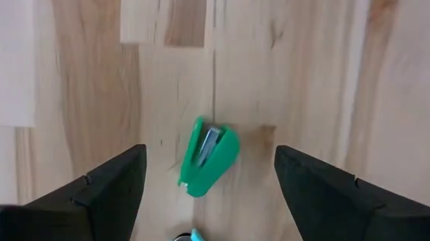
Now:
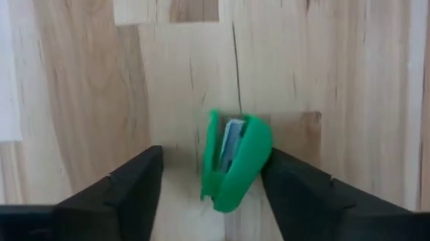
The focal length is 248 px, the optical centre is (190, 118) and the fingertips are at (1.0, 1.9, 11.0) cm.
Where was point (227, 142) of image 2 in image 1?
[205, 145]
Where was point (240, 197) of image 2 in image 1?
[208, 187]
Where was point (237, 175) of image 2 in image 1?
[209, 170]
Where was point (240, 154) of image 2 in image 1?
[214, 155]
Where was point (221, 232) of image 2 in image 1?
[191, 212]
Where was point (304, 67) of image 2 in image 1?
[266, 91]
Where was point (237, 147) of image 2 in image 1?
[212, 149]
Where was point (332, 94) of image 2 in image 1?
[286, 114]
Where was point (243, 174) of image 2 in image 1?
[213, 170]
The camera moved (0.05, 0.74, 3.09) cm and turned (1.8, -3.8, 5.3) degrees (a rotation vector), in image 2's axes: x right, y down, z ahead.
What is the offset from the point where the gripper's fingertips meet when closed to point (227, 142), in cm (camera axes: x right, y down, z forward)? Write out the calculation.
In image 1: (205, 145)
Lens distortion: small
With the camera's turn undone = (205, 145) rotated by (-1.8, 3.8, -5.3) degrees = (224, 151)
Shift in y = 151 - 142 = 9 px, too small to triangulate
Depth: about 10.4 cm
Right of the camera = (x - centre x) * depth / focal length = (227 - 190) * 10.4 / 248 = 1.6 cm
Down from the camera = (y - centre y) * depth / focal length = (142 - 118) * 10.4 / 248 = 1.0 cm
From the fingertips = (right, down, depth) - fingertips = (1.6, 1.0, 10.4) - (1.0, 1.9, 11.0) = (0.6, -0.9, -0.6) cm
Is that point where the fingertips would close? maybe
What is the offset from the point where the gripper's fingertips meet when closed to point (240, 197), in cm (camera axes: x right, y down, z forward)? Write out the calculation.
In image 1: (208, 187)
Lens distortion: small, but the point shifts too little to triangulate reliably
Depth: about 10.3 cm
Right of the camera = (x - centre x) * depth / focal length = (240 - 190) * 10.3 / 248 = 2.1 cm
Down from the camera = (y - centre y) * depth / focal length = (197 - 118) * 10.3 / 248 = 3.3 cm
From the fingertips = (right, down, depth) - fingertips = (2.1, 3.3, 10.3) - (1.0, 1.9, 11.0) = (1.1, 1.4, -0.7) cm
Is that point where the fingertips would close? maybe
